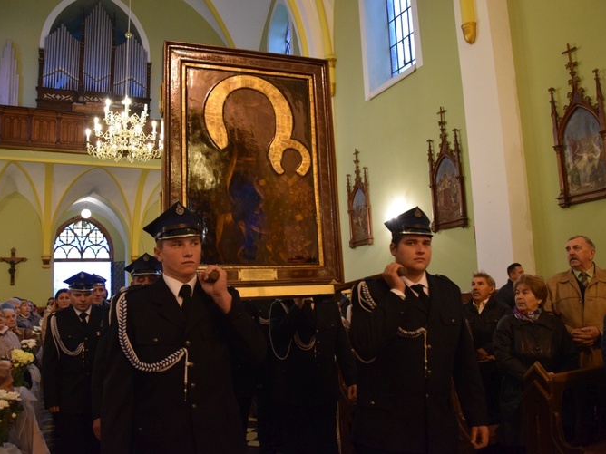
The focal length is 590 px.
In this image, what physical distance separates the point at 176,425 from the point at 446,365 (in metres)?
1.14

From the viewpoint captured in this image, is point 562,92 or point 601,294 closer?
point 601,294

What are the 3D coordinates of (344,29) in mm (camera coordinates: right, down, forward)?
(776, -3712, 11048)

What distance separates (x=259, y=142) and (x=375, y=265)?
6.94 meters

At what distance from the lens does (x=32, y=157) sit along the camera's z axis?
13.7 meters

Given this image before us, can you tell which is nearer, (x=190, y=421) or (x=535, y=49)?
(x=190, y=421)

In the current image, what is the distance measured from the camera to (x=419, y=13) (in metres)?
8.95

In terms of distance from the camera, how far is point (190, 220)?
8.00 feet

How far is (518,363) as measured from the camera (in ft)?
12.6

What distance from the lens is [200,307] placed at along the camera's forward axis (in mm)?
2396

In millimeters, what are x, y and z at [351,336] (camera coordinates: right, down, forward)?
(203, 458, 2457)

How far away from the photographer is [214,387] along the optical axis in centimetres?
235

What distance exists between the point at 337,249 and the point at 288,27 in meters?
11.6

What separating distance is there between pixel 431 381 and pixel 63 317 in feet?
9.88

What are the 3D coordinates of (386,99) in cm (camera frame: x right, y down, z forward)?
(138, -213, 980)

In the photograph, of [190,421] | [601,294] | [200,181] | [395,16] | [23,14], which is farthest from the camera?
[23,14]

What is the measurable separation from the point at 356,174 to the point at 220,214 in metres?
7.69

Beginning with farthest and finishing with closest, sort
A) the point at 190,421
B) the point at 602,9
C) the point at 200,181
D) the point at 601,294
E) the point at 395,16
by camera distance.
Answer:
the point at 395,16
the point at 602,9
the point at 601,294
the point at 200,181
the point at 190,421

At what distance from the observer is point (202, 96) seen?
124 inches

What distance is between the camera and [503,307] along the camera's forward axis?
4.89 metres

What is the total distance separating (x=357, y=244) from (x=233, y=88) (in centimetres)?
752

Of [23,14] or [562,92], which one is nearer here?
[562,92]

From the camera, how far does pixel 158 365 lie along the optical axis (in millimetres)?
2302
